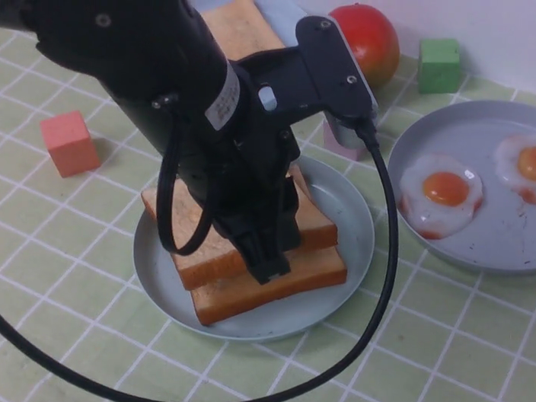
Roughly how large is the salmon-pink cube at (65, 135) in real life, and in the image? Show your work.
True size ≈ 4.9 cm
Edges: (57, 116), (80, 172)
Size in pixels = √((80 - 57)² + (172 - 116)²) = 61 px
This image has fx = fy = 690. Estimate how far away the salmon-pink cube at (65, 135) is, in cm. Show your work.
Depth = focal length · true size / size in pixels = 690 · 4.9 / 61 = 55.4 cm
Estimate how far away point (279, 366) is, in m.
0.492
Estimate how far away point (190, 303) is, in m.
0.520
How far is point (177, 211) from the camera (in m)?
0.516
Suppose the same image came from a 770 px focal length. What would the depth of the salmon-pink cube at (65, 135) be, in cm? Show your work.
Depth = focal length · true size / size in pixels = 770 · 4.9 / 61 = 61.9 cm
